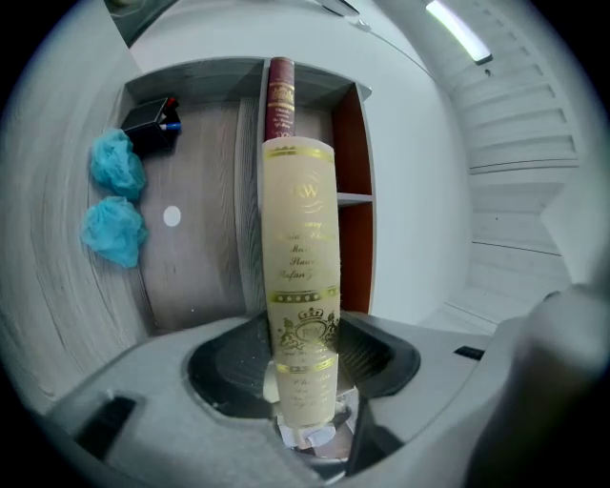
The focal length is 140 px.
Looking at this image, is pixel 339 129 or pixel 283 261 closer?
pixel 283 261

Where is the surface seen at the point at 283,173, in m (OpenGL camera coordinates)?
(-0.012, 0.036, -0.071)

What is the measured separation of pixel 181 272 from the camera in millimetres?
283

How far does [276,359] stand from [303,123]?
0.476 meters

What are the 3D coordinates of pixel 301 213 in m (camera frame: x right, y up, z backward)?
(-0.002, 0.015, -0.074)

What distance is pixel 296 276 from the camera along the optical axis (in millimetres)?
74

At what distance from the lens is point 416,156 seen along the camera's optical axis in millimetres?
503

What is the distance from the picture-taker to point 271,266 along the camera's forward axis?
7.8cm

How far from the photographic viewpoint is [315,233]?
0.249 feet

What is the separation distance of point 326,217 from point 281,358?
0.310ft

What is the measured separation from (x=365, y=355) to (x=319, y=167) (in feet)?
0.338

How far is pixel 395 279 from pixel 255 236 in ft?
1.802

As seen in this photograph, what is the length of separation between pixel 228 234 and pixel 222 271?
89 millimetres

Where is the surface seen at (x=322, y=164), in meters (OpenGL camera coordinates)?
(0.010, 0.044, -0.076)

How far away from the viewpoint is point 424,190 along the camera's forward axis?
540mm

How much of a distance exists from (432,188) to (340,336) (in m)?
0.852

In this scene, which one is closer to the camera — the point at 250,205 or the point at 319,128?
the point at 250,205

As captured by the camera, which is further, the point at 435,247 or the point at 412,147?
the point at 435,247

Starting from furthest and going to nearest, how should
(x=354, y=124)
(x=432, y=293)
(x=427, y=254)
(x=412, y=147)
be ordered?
(x=432, y=293)
(x=427, y=254)
(x=412, y=147)
(x=354, y=124)

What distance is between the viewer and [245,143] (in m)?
0.282

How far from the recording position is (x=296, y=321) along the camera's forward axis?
7.5cm

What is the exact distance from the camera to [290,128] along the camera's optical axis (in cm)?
18.2

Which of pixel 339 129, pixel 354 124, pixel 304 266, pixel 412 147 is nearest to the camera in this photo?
pixel 304 266
